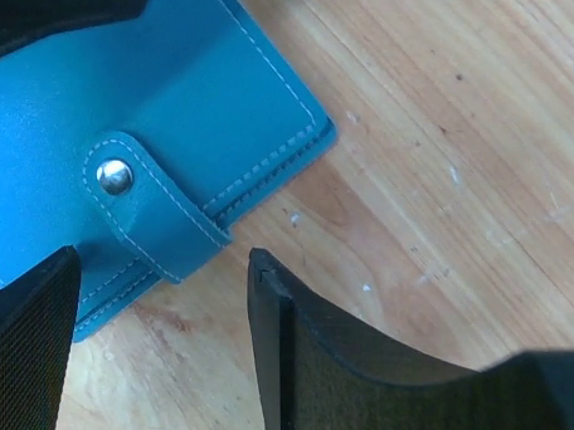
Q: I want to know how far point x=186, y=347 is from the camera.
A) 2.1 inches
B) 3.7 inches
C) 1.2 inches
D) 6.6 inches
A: D
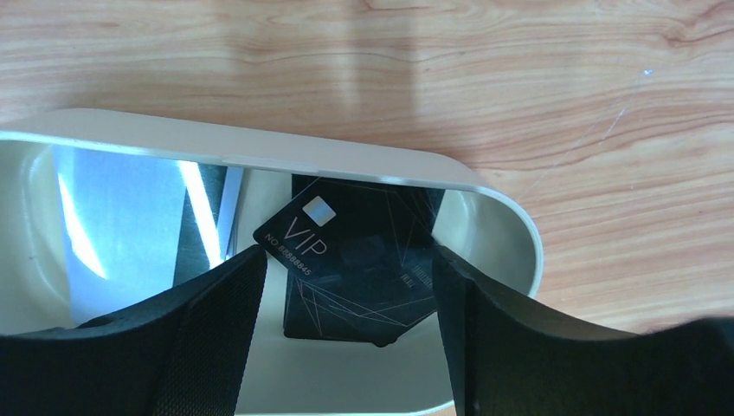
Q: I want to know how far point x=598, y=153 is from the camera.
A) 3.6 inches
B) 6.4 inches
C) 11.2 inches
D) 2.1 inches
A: B
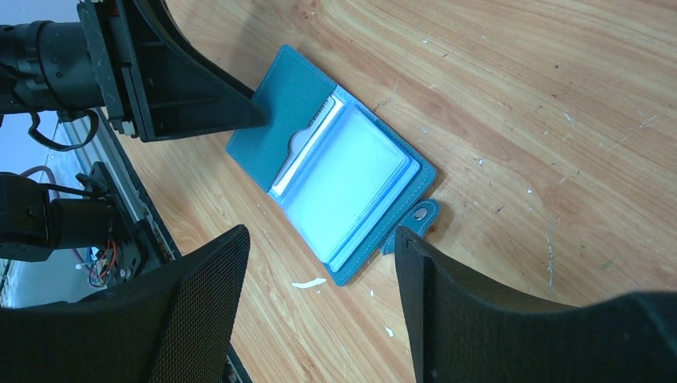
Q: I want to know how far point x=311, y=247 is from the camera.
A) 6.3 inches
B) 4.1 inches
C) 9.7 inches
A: C
